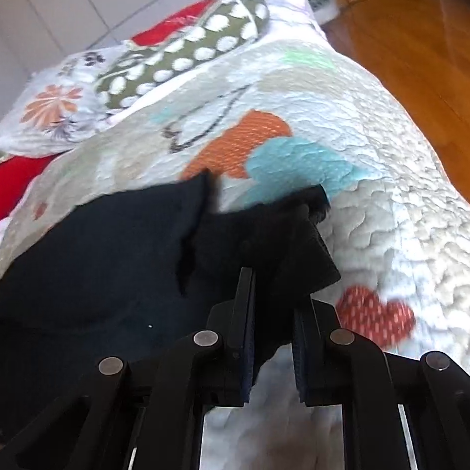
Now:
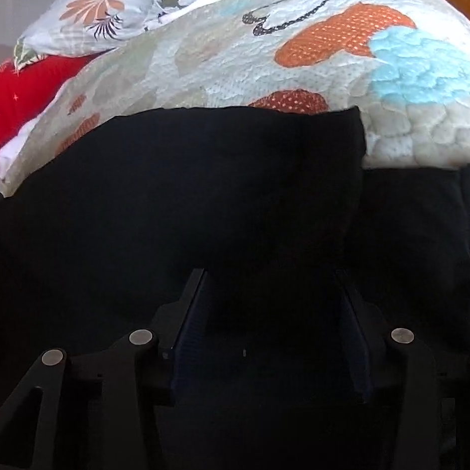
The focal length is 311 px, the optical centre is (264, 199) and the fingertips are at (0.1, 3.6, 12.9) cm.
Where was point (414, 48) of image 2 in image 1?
[283, 161]
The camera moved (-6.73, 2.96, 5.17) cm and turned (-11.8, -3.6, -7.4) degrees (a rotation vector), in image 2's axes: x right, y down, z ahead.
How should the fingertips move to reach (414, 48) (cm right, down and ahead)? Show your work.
Match in image 1: (283, 161)
Lens distortion: too large to triangulate
Depth by eye ≈ 18.0 cm
Right of the camera ≈ 10.4 cm
Down from the camera ≈ -10.5 cm
From the fingertips = (right, down, depth) - fingertips = (10.4, -10.5, 18.0) - (0.1, 3.6, 12.9) = (10.3, -14.1, 5.1) cm
Between the fingers? no
